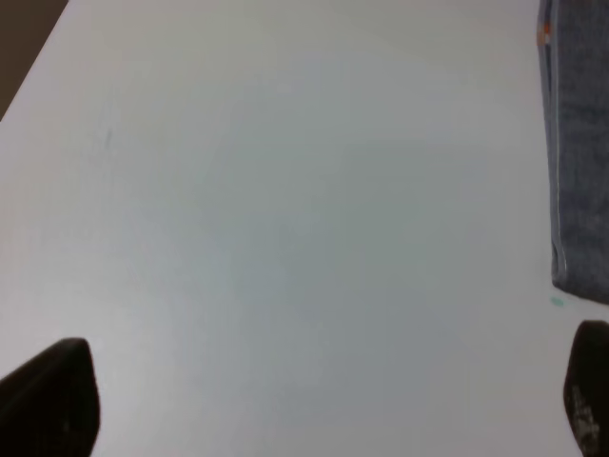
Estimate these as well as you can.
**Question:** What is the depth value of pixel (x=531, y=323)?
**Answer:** 15.4in

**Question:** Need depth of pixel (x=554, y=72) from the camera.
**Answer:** 19.8in

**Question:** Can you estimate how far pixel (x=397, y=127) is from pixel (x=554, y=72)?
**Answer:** 6.0in

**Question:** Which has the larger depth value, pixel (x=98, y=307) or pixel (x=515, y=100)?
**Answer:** pixel (x=515, y=100)

